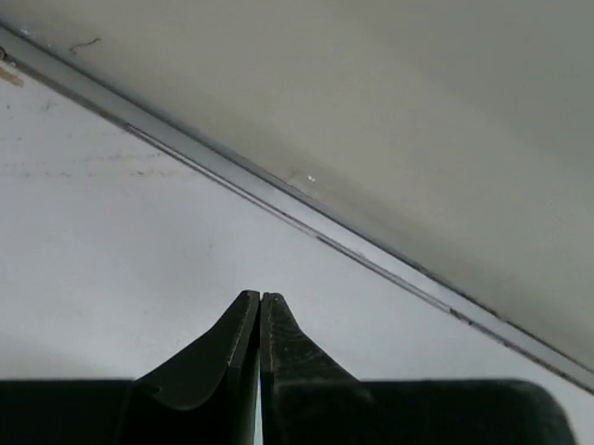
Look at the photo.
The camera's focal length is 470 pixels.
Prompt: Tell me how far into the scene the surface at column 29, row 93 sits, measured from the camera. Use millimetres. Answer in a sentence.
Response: In this image, the depth of the surface at column 29, row 93 is roughly 427 mm.

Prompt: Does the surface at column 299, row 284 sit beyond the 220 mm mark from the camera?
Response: yes

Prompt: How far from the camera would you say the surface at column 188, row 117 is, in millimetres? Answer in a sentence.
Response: Measured from the camera, the surface at column 188, row 117 is 475 mm away.

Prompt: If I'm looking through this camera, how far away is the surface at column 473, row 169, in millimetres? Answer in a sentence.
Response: The surface at column 473, row 169 sits 396 mm from the camera.

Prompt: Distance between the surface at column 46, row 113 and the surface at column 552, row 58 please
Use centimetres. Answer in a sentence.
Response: The real-world distance between the surface at column 46, row 113 and the surface at column 552, row 58 is approximately 41.0 cm.

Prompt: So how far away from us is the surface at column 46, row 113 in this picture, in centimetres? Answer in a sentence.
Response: In camera coordinates, the surface at column 46, row 113 has a depth of 42.9 cm.

